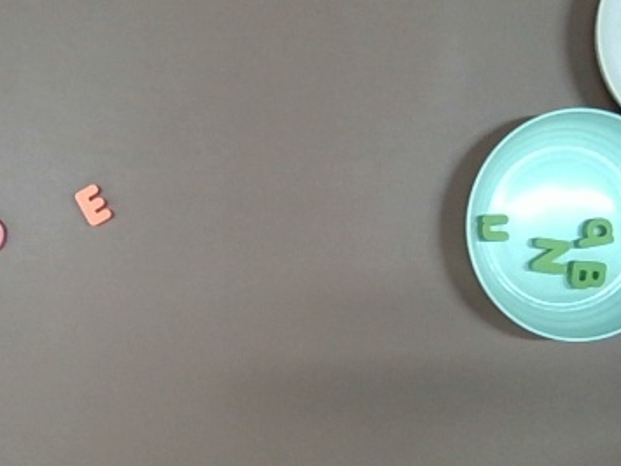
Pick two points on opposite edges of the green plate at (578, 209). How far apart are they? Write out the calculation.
Real size ≈ 19.8 cm
Edge pixels: (579, 109), (579, 340)
Size in pixels = 340 − 109 = 231 px
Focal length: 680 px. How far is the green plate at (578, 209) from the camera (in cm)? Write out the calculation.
Depth = focal length × real size ÷ size in pixels = 680 × 19.8 ÷ 231 = 58.3 cm
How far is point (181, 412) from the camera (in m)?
0.59
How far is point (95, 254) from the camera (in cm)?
58.2
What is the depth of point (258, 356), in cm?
59.1
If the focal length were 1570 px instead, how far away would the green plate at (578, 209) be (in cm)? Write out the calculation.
Depth = focal length × real size ÷ size in pixels = 1570 × 19.8 ÷ 231 = 134.6 cm
